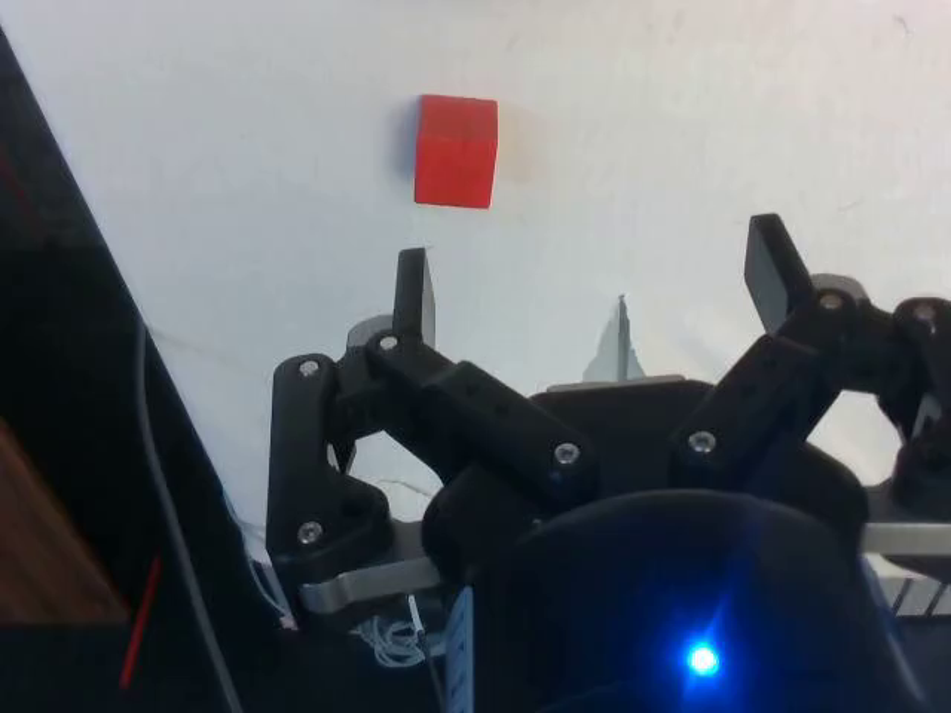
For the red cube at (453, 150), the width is 5 centimeters.
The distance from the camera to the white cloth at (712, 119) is 58 centimeters.
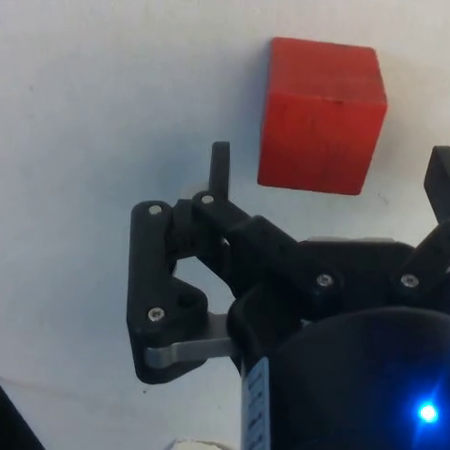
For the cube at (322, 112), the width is 5 centimeters.
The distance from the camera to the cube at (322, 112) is 24 centimeters.
